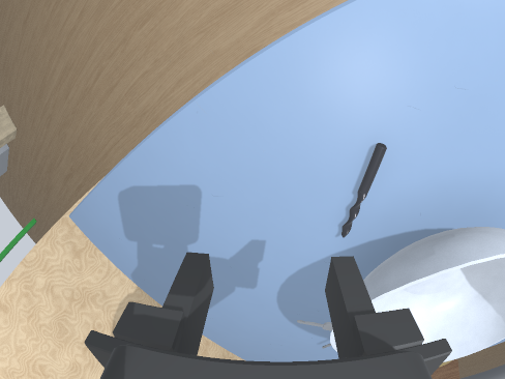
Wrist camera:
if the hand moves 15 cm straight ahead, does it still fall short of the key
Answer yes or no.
no

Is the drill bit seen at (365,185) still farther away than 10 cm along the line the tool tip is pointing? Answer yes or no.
no

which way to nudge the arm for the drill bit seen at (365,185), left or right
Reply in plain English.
The lateral correction needed for the drill bit seen at (365,185) is to the right.

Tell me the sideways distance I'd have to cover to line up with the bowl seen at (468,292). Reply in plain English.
The horizontal offset in the image from the tool tip to the bowl is 19.2 cm right.

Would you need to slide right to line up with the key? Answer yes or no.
yes

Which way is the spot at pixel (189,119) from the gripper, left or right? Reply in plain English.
The spot at pixel (189,119) is positioned to the gripper's left.

